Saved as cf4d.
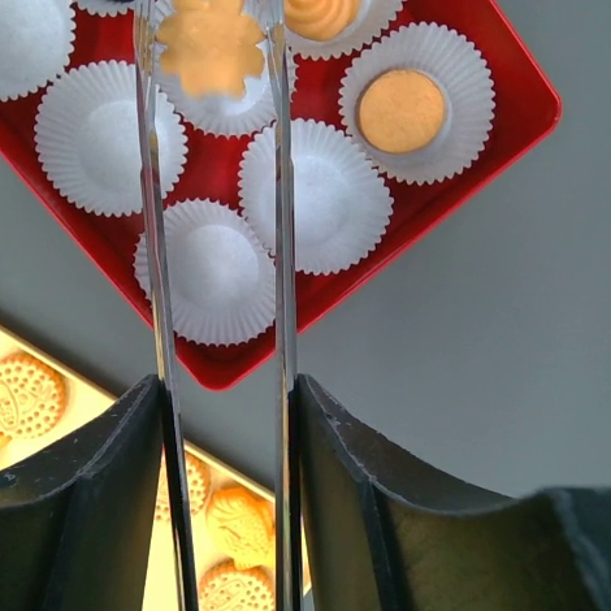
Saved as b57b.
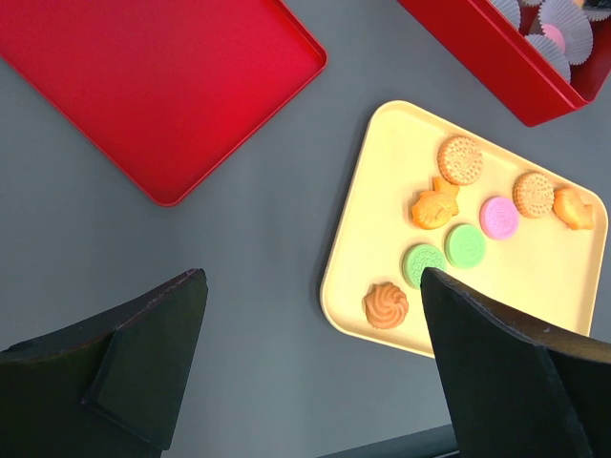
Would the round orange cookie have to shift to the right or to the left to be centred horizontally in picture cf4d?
Left.

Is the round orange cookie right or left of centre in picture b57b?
Right.

